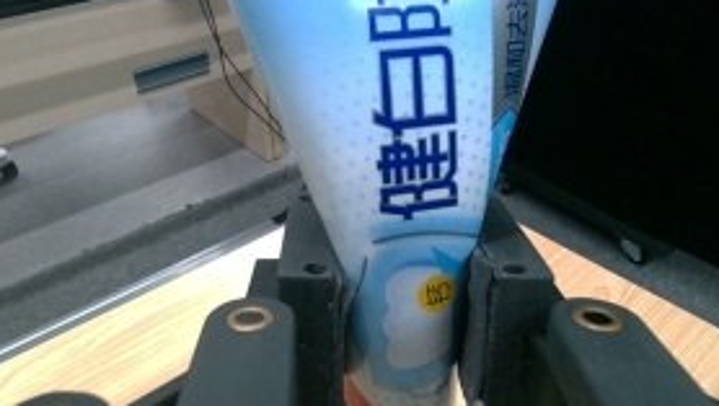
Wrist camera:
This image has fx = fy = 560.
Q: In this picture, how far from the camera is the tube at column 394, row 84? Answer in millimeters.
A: 75 millimetres, roughly.
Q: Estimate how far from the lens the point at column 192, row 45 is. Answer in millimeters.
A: About 1486 millimetres from the camera.
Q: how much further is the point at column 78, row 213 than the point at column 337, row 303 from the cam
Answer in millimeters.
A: My estimate is 1503 millimetres.
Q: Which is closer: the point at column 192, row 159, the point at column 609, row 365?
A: That's the point at column 609, row 365.
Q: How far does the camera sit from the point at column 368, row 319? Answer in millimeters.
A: Approximately 87 millimetres.
